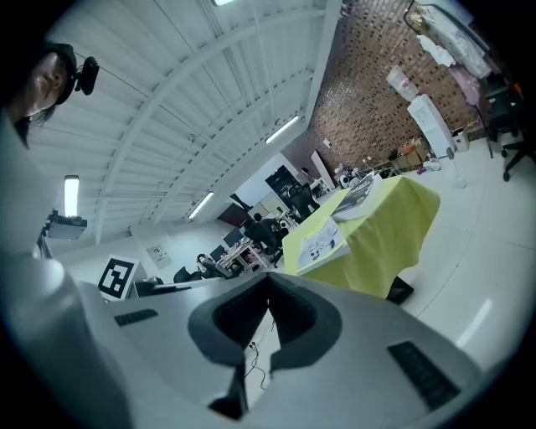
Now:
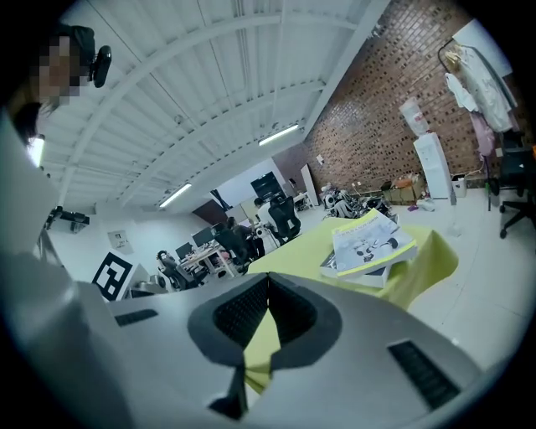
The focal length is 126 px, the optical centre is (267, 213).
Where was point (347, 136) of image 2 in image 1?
[346, 116]
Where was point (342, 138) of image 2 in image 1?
[342, 118]
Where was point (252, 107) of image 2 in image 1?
[252, 111]
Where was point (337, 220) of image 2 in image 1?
[344, 191]
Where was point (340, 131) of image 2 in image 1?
[339, 112]
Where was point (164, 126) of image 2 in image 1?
[180, 147]
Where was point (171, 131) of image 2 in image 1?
[187, 150]
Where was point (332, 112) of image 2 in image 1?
[326, 96]
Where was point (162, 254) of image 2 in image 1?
[201, 257]
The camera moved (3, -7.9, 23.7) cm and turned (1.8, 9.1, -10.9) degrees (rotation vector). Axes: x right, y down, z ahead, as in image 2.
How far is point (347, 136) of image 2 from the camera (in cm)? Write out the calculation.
Same point in image 1: (346, 116)
Lens distortion: too large to triangulate
Estimated depth ≈ 238.7 cm
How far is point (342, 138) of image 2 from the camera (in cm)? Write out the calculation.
Same point in image 1: (342, 118)
Lens distortion: too large to triangulate
Estimated depth ≈ 256.3 cm
